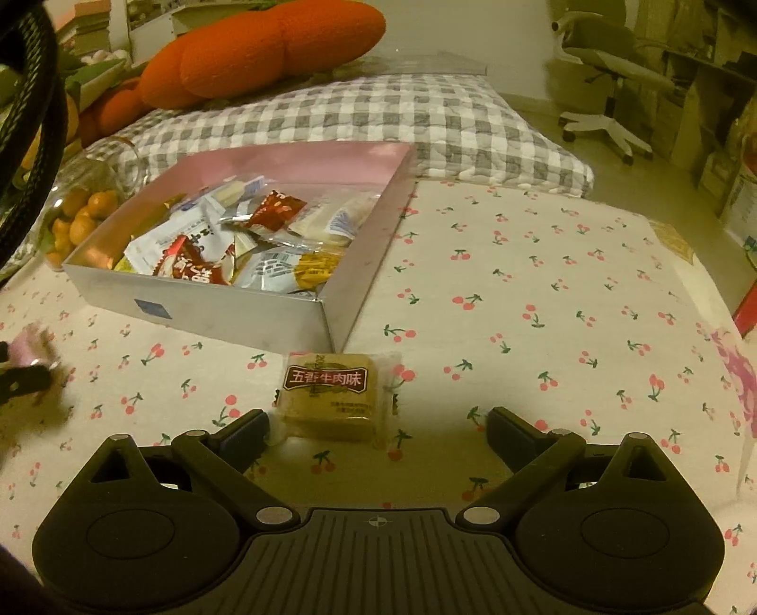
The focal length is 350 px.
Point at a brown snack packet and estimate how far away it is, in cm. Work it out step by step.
Position in the image: (330, 397)
Edges: (335, 439), (337, 353)
Apparent size = √((337 - 335)² + (439 - 353)²) = 86 px
True size ≈ 3.9 cm
Distance = focal length × true size / apparent size = 350 × 3.9 / 86 = 15.9 cm
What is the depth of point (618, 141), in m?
1.222
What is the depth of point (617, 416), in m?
0.148
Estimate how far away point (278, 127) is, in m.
0.320
